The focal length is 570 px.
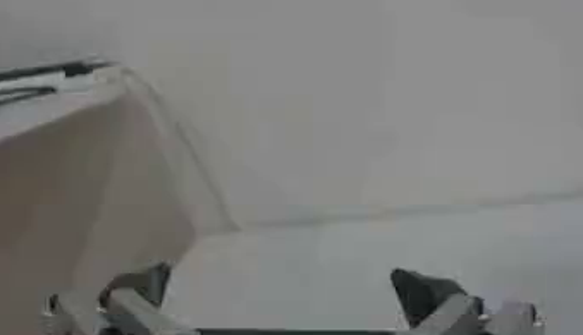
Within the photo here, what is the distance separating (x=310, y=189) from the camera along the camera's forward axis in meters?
0.703

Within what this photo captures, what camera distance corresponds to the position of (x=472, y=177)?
2.191ft

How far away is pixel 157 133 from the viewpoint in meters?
0.719

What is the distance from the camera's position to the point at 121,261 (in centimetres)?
77.0

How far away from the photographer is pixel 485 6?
62.1cm

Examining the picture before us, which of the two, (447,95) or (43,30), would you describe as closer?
(447,95)

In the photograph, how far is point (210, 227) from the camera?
2.408ft

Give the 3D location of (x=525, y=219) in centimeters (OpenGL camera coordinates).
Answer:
(24.6, -5.4, -62.0)

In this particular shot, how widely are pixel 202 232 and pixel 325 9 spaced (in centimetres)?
32.2

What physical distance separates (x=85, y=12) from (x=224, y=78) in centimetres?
20.2

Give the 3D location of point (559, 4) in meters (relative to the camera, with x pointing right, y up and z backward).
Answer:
(0.283, 0.174, -0.610)

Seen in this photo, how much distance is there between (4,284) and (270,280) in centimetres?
46.8

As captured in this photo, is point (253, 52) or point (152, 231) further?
point (152, 231)

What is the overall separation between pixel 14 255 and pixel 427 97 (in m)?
0.606

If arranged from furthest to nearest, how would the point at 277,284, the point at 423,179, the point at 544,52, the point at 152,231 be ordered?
the point at 152,231 > the point at 423,179 > the point at 544,52 > the point at 277,284

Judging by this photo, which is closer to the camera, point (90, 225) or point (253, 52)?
point (253, 52)

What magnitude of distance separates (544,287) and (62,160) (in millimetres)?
590

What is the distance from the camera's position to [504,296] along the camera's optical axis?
0.481m

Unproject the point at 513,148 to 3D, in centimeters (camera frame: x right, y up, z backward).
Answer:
(24.8, 2.2, -65.3)

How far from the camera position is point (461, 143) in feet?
2.169

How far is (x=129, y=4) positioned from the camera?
0.687m

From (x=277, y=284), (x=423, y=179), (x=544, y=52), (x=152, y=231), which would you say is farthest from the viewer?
(x=152, y=231)

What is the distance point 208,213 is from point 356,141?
211mm
